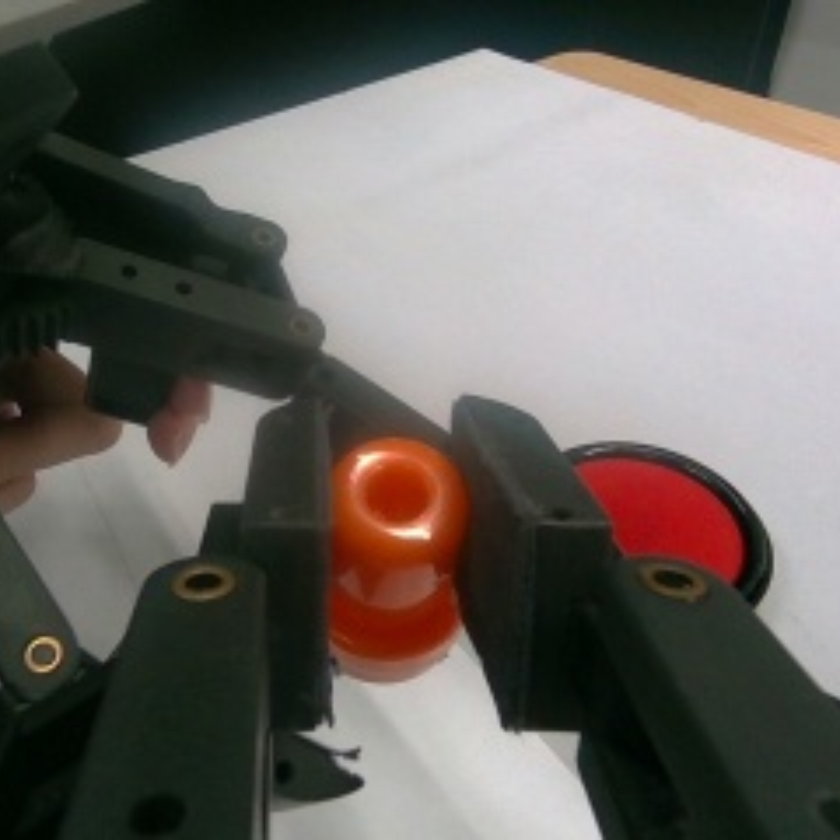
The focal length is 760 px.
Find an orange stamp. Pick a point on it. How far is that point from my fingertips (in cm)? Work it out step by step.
Where the fingertips would meet: at (384, 463), depth: about 11.2 cm
Orange stamp: at (390, 558), depth: about 8.8 cm
Ahead = object depth - fingertip depth = 8.8 - 11.2 = -2.4 cm
Right of the fingertips: about -0.1 cm
Down from the fingertips: about 1.0 cm
Distance = sqrt(ahead^2 + right^2 + down^2) = sqrt((-2.4)^2 + (-0.1)^2 + 1.0^2) = 2.6 cm
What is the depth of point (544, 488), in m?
0.08
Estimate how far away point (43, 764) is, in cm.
6.0
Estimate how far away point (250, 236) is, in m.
0.15
